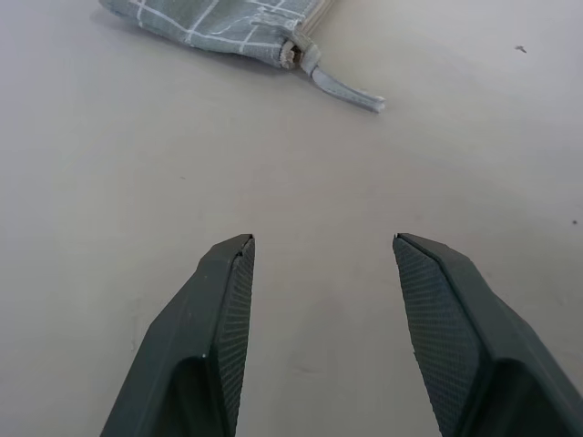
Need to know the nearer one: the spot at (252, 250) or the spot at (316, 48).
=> Pretty sure it's the spot at (252, 250).
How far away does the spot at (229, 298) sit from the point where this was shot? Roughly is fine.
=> Roughly 67 mm.
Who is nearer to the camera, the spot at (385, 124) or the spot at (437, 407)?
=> The spot at (437, 407) is closest.
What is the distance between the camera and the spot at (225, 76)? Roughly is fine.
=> It's about 178 mm away.
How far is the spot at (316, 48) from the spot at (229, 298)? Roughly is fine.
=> 166 mm or so.
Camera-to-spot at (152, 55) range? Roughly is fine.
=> I'd say 183 mm.
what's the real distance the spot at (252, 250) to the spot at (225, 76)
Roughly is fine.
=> approx 123 mm
